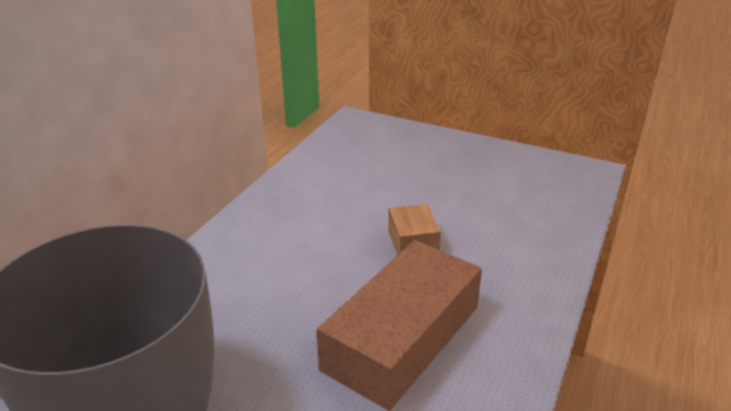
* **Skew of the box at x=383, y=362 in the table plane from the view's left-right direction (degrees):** 54 deg
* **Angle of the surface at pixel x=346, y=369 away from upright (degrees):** 0 deg
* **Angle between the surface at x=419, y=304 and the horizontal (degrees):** 0 deg
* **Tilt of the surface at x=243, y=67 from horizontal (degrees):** 90 deg
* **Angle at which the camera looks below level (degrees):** 34 deg
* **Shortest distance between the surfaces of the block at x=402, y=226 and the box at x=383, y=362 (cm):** 4.3 centimeters
